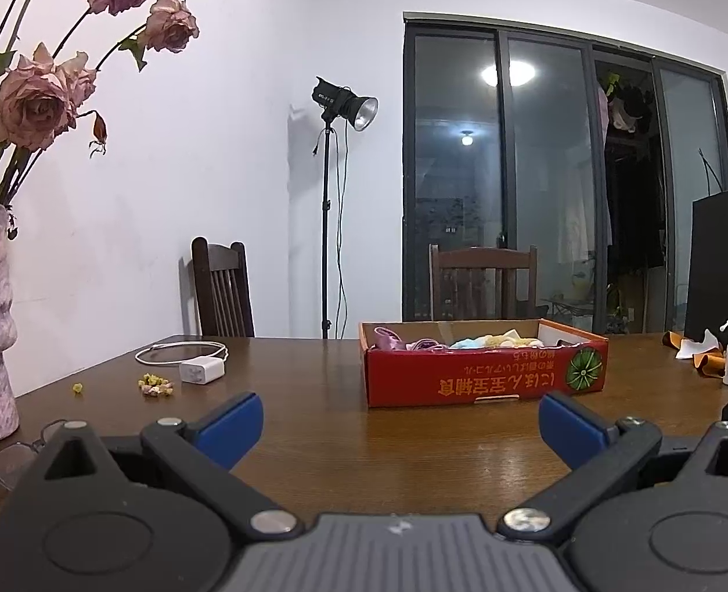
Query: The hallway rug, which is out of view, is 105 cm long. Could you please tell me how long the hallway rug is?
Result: 105 cm.
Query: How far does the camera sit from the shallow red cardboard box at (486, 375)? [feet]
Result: 1.7 feet
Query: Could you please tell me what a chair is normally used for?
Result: A chair is normally used for sitting on.
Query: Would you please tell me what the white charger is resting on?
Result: The brown wooden table.
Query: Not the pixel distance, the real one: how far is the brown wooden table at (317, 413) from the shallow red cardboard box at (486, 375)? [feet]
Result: 0.7 feet
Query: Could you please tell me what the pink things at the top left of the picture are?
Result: They are pink flowers that look like roses.
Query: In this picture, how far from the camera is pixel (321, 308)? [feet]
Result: 7.4 feet
